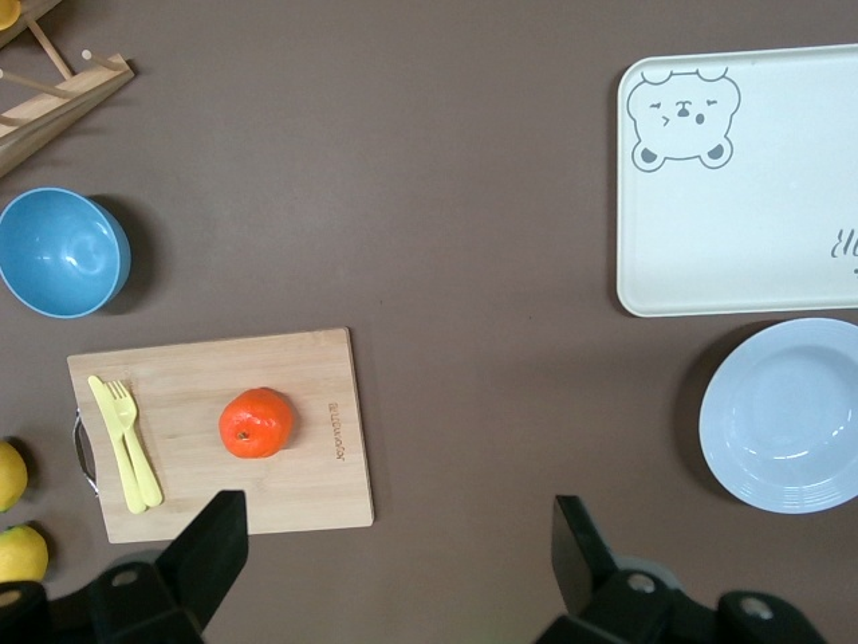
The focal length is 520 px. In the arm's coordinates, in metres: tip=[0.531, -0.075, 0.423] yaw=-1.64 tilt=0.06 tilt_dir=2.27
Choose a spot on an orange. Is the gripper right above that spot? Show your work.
Orange: pixel (258, 421)
Where the gripper would land: (439, 334)
Gap right in the image ≈ -0.189 m
Gap up in the image ≈ -0.079 m
Image right, in the arm's axes = (cos(yaw), sin(yaw)) = (cos(-1.64), sin(-1.64)) = (-0.069, -0.998)
Image up, in the arm's axes = (-sin(yaw), cos(yaw)) = (0.998, -0.069)
Move = gap right · image right + gap up · image up = -0.189 · (-0.069, -0.998) + (-0.079) · (0.998, -0.069) = (-0.066, 0.194) m
Goal = tip + move = (0.531, -0.075) + (-0.066, 0.194) = (0.465, 0.119) m
Distance to move = √((-0.066)² + 0.194²) = 0.205 m
Lined up (within 0.02 m)? 0.205 ≥ 0.02, so no
